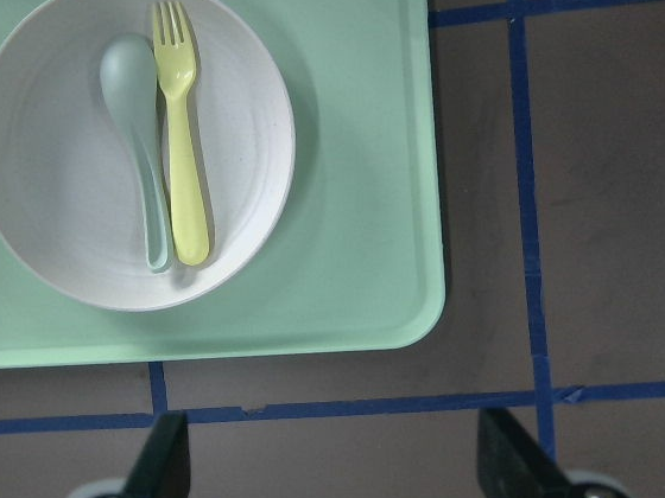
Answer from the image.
Input: The fork seen at (175, 58) won't move. To reach it, does the plate seen at (54, 165) go up or down in the image?
Output: up
Input: To place the fork seen at (175, 58) at the plate seen at (54, 165), which direction across the image would it travel, left or right?
Output: left
Input: If we drive the gripper forward 9 cm, do the fingertips stop short of the point where they'd be even with the plate seen at (54, 165)? Reply YES or NO.
Output: YES
